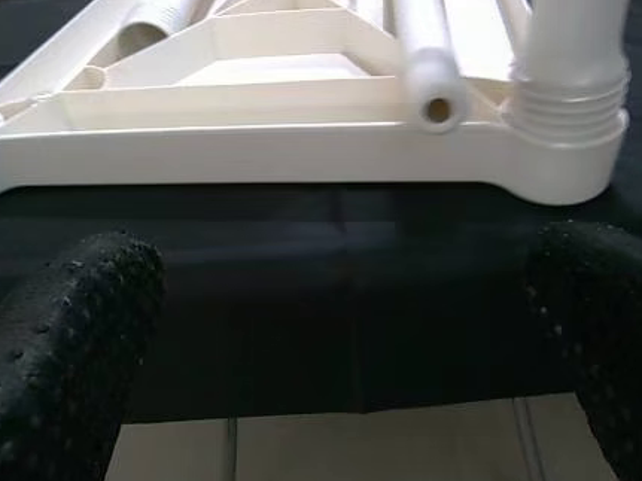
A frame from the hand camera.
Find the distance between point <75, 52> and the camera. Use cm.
It's roughly 42.5 cm from the lens.
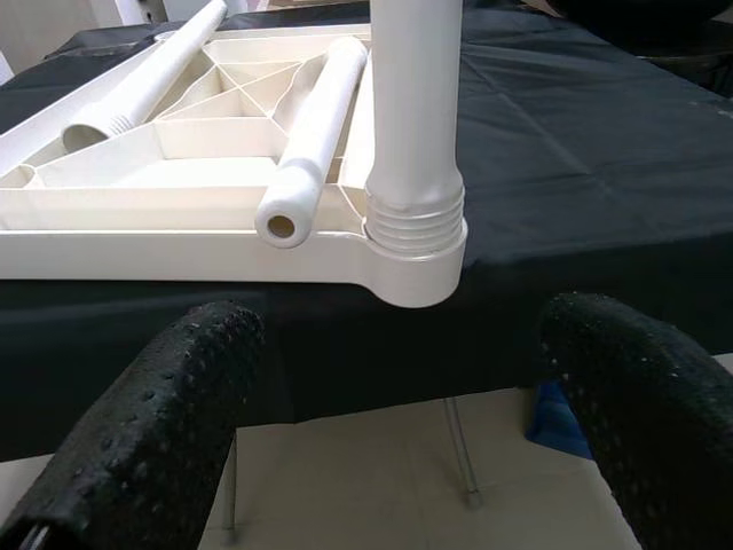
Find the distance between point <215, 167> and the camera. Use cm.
It's roughly 39.2 cm from the lens.
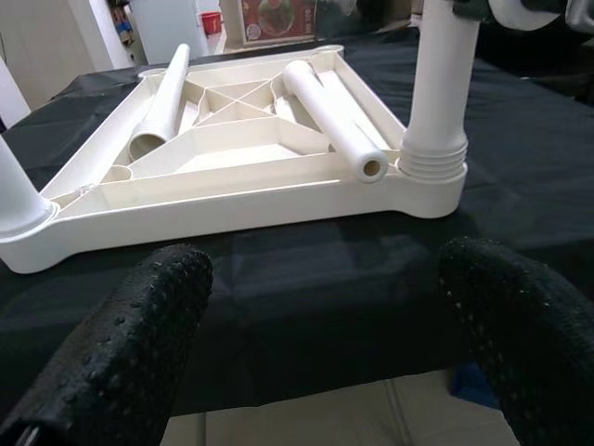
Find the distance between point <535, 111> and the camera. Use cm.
It's roughly 46.6 cm from the lens.
